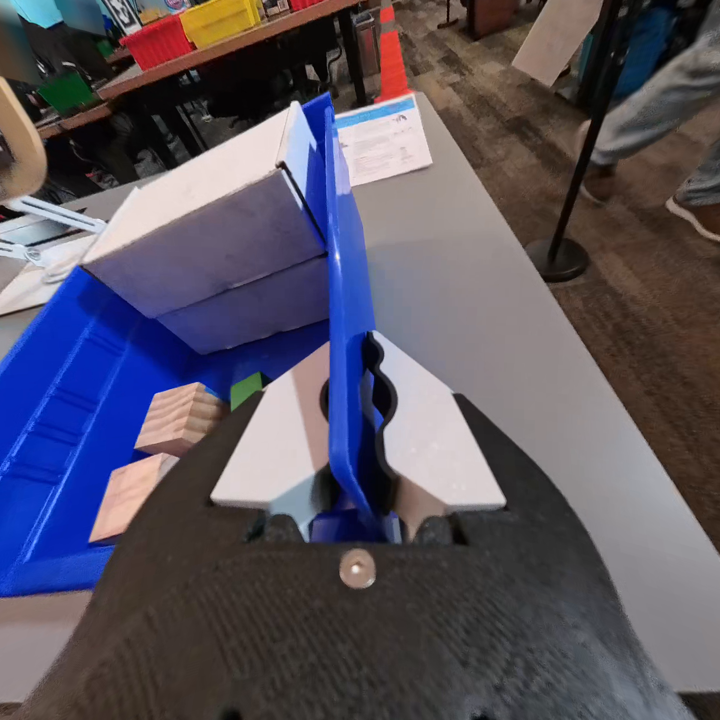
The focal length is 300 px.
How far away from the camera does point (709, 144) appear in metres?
1.358

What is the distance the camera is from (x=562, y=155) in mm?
1571

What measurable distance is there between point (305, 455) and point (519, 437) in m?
0.154

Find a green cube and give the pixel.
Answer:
[246,386]

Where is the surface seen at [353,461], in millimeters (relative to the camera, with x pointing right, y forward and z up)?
(-2, 77, -26)

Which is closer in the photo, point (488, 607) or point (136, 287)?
point (488, 607)

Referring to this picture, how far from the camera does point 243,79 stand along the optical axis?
144.6 cm

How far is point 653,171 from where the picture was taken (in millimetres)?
1343

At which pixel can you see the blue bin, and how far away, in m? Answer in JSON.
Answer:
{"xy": [346, 296], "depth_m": 0.121}

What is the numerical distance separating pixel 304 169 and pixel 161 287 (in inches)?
5.04

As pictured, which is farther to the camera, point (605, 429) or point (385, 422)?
point (605, 429)

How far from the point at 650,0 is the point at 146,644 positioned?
2.921 metres

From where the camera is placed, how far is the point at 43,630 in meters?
0.181

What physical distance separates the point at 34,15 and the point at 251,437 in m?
3.024

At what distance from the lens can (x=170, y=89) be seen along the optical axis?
141.5cm

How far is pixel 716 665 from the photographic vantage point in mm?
117

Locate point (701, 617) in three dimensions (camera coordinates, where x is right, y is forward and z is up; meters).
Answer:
(0.142, 0.125, -0.107)

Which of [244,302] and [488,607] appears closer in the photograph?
[488,607]

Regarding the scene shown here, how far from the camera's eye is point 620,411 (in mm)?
176
